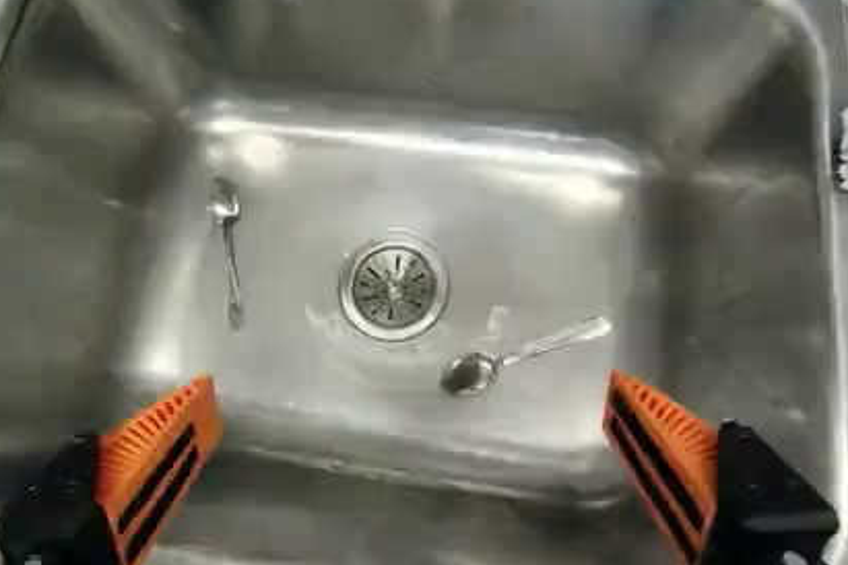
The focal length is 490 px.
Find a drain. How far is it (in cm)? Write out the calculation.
Position in the image: (395, 279)
Endpoints: (344, 306), (444, 273)
Size in pixels = √((444 − 344)² + (306 − 273)²) = 105 px
True size ≈ 10.4 cm
Distance = focal length × true size / size in pixels = 490 × 10.4 / 105 = 48.5 cm
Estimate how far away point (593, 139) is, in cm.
49.5
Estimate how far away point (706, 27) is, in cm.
35.8
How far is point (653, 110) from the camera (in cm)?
44.6
